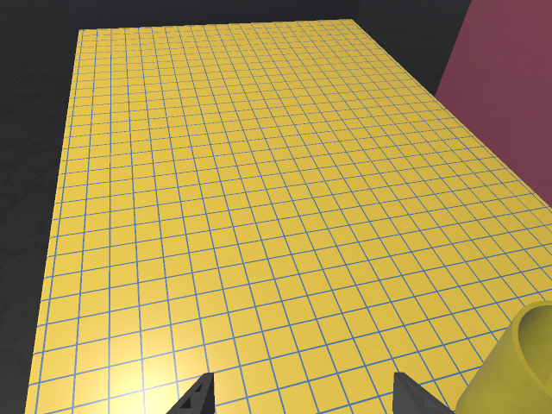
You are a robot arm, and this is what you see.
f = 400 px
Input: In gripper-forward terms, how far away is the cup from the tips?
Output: 0.062m
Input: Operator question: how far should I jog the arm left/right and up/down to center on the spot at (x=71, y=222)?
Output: left 0.208m, up 0.012m
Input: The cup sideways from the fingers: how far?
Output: right 0.115m
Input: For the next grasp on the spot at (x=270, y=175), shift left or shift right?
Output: left
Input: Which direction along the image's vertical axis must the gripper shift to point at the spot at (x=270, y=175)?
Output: up
